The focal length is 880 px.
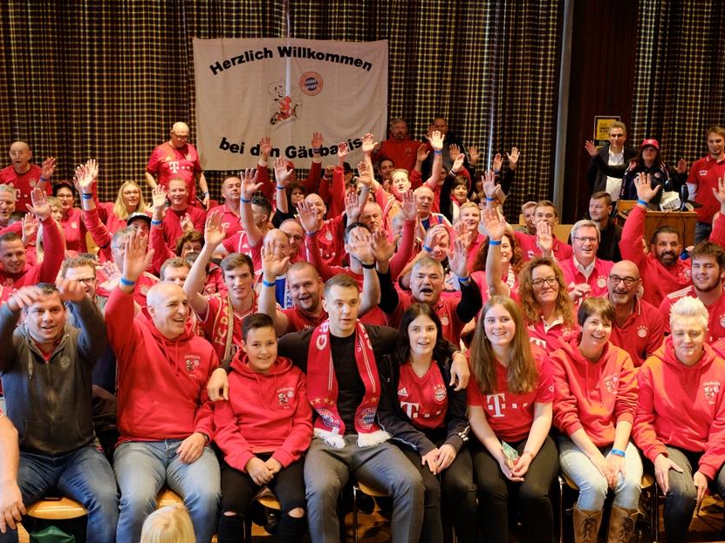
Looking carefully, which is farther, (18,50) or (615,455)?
(18,50)

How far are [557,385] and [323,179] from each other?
4.92 metres

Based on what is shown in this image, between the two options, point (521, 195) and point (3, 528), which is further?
point (521, 195)

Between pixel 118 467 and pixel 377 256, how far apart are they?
5.20 ft

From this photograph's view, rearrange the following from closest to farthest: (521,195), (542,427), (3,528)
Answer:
(3,528) < (542,427) < (521,195)

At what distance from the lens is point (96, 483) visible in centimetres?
333

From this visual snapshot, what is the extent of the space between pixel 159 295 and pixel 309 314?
803 mm

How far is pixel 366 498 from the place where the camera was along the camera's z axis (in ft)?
12.6

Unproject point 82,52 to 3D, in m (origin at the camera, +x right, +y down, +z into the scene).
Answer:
(-2.71, -2.12, 8.47)

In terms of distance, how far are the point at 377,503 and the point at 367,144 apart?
364cm

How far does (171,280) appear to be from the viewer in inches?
163

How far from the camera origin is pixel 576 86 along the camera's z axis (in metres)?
9.52

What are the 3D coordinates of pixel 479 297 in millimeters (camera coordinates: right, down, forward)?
(573, 128, 4353)

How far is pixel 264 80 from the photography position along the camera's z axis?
8.99 meters

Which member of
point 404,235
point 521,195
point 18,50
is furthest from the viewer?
point 521,195

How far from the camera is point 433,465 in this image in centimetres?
359

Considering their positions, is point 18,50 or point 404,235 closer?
point 404,235

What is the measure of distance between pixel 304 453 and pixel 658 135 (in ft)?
25.3

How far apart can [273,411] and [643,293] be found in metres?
2.57

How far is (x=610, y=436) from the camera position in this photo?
380cm

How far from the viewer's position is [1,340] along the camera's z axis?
3.32 m

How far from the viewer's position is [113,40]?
8543 millimetres

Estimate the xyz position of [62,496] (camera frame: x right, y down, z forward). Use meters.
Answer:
(-1.15, 0.86, 3.37)
